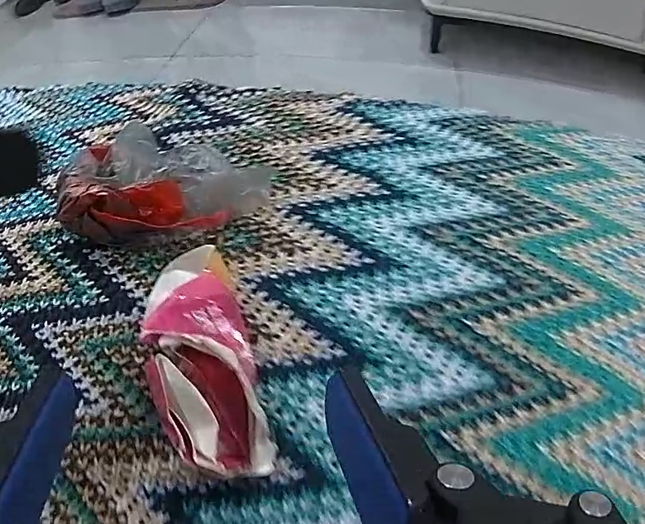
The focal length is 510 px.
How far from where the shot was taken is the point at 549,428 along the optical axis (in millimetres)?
142

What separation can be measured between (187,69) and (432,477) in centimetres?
135.1

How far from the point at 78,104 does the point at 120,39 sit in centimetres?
140.7

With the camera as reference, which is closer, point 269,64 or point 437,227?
point 437,227

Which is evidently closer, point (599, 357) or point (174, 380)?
point (174, 380)

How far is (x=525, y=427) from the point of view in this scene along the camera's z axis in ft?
0.467

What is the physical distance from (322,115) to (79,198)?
0.421 feet

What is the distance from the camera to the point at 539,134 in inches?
9.37

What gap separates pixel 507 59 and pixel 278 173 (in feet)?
4.182

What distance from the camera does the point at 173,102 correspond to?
26.4cm

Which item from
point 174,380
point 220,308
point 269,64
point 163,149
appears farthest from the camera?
point 269,64

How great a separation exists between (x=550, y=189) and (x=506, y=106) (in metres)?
1.016

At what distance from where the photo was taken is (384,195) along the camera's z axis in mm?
210

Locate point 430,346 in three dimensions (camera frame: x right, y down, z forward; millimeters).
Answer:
(36, 27, 163)

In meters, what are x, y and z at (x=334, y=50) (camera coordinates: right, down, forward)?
(0.052, -0.559, 1.283)

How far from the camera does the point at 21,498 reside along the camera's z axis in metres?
0.068

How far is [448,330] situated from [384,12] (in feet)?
5.012

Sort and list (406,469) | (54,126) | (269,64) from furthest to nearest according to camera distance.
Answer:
(269,64), (54,126), (406,469)

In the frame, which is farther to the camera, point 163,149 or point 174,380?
point 163,149

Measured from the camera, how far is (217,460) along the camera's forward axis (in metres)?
0.122

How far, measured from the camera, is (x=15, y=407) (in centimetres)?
14.5

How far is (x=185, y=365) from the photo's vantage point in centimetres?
12.7

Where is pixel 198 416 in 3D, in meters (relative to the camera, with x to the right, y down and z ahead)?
(-0.031, 0.040, 0.124)
